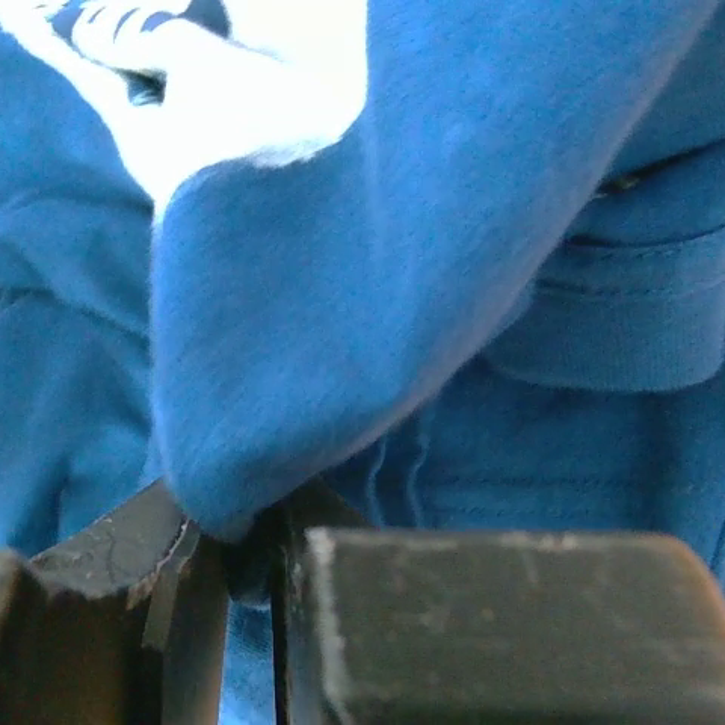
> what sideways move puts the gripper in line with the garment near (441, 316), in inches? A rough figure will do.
Looks like 1 in to the right.
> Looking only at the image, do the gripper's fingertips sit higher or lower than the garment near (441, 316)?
The gripper's fingertips are lower in the image.
